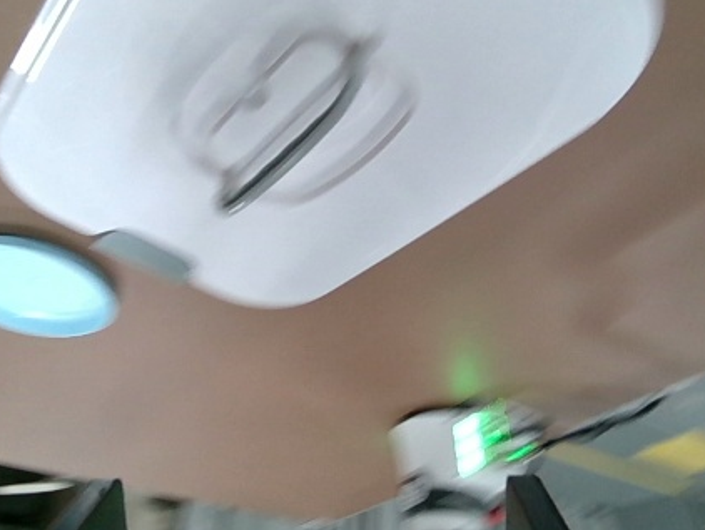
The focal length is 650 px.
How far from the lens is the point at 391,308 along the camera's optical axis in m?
0.757

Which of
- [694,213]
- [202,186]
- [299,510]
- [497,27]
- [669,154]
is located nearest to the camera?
[497,27]

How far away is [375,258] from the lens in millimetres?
429

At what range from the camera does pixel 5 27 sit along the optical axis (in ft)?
1.529

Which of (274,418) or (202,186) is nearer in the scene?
(202,186)

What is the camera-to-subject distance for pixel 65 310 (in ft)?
2.546

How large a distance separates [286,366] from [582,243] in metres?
0.429

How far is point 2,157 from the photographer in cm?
36.2

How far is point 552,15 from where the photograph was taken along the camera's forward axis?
0.277 m

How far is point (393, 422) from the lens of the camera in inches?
40.26

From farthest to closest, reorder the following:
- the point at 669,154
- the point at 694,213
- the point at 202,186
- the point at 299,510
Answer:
the point at 299,510
the point at 694,213
the point at 669,154
the point at 202,186

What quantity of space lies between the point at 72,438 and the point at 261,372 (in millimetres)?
454

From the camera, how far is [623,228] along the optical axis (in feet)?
2.066

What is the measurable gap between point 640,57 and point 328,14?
145 millimetres

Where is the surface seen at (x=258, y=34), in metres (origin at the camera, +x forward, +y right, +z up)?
(0.300, -0.044, 0.108)

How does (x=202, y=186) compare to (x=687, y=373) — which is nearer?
(x=202, y=186)

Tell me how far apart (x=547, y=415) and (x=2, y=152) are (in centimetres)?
85.2

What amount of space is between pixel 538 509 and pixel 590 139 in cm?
47.0

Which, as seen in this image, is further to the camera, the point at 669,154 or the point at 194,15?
the point at 669,154

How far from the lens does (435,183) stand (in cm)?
37.0

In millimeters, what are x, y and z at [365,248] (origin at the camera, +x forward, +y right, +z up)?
(422, 8, 11)

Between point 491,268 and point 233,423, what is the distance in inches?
21.87

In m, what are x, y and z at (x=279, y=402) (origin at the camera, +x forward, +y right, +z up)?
(0.976, -0.109, -0.205)
